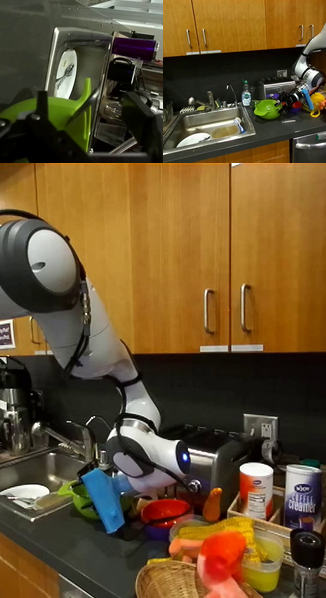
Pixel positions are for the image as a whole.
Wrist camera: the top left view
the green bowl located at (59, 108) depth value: 18.3 cm
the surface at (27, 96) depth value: 29.0 cm
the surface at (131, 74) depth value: 91.2 cm
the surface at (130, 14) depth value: 317.5 cm
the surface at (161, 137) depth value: 10.5 cm
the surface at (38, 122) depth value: 11.7 cm
